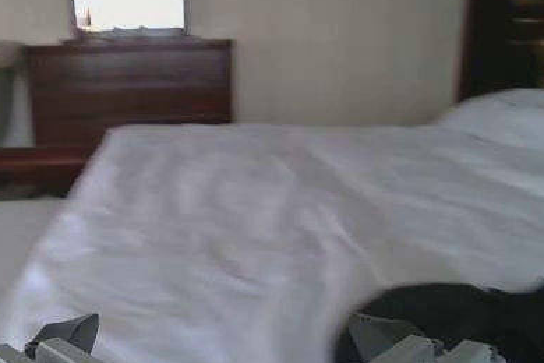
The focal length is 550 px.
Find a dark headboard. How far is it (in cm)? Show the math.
Location: (91, 87)
Endpoints: (31, 96), (230, 87)
Span in pixels = √((230 − 31)² + (96 − 87)²) = 199 px
Real span ≈ 107.9 cm
Distance = focal length × real span ÷ span in pixels = 550 × 107.9 ÷ 199 = 298.2 cm
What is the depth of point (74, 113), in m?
2.997
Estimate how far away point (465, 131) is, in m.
1.578
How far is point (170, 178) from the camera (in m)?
1.075
